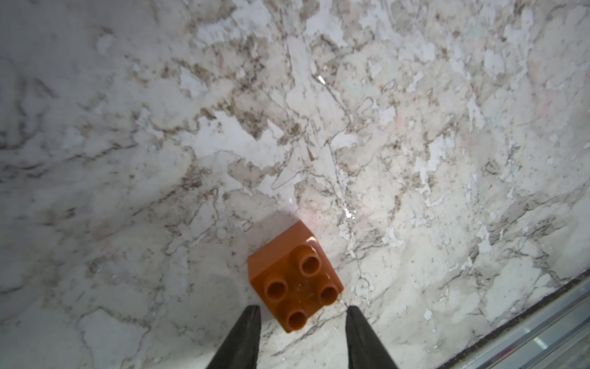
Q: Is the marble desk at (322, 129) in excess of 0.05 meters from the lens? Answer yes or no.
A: Yes.
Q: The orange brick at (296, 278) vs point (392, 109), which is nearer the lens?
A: The orange brick at (296, 278).
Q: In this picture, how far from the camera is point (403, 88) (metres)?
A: Approximately 0.112 meters.
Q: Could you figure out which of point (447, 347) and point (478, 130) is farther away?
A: Point (447, 347).
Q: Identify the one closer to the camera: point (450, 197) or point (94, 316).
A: Point (94, 316).
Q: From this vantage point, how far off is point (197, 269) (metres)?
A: Approximately 0.098 meters.
